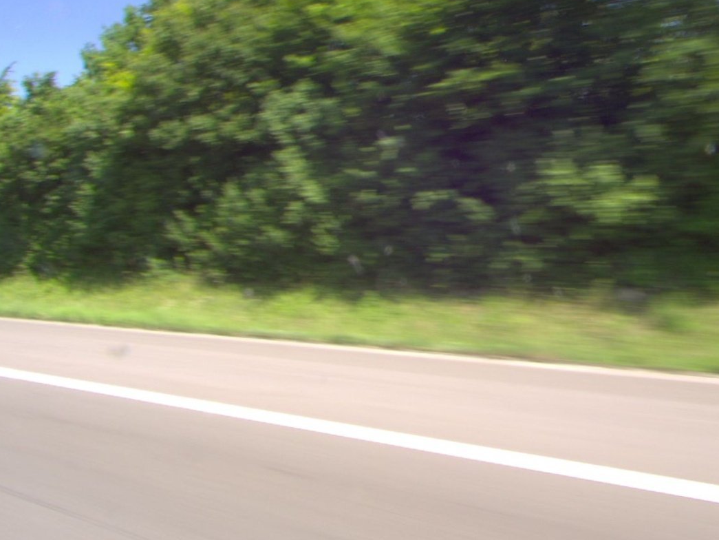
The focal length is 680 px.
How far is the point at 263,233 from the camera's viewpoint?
18.9 metres

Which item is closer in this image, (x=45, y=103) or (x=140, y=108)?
(x=140, y=108)

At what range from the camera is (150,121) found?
2150 cm

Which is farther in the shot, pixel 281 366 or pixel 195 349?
pixel 195 349

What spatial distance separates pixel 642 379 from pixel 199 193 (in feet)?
56.8

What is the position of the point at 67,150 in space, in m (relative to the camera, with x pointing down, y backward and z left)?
(-4.24, -26.50, 10.53)

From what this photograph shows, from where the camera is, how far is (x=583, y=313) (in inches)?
500

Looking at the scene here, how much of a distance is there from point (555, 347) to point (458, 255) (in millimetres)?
4955

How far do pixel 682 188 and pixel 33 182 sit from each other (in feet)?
75.8

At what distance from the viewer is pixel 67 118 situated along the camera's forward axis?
88.8 ft

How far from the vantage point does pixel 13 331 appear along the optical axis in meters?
15.6

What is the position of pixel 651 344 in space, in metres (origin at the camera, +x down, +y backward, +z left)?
(1.21, -10.85, -4.91)

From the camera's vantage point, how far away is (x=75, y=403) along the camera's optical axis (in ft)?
25.0

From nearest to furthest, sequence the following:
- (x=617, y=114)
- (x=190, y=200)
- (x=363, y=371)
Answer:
(x=363, y=371) < (x=617, y=114) < (x=190, y=200)

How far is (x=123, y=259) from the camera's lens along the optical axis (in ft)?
77.4

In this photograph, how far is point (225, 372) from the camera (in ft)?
31.0

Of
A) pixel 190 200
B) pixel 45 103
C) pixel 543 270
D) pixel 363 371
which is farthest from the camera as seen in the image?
pixel 45 103

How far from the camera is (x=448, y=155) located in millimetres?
16131

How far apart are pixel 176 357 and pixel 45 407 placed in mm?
3597

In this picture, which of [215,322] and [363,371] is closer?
[363,371]

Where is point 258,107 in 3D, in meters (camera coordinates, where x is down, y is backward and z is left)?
(-4.66, -20.62, 2.94)

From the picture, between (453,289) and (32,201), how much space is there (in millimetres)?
20315

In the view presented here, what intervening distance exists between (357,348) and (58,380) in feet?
15.0
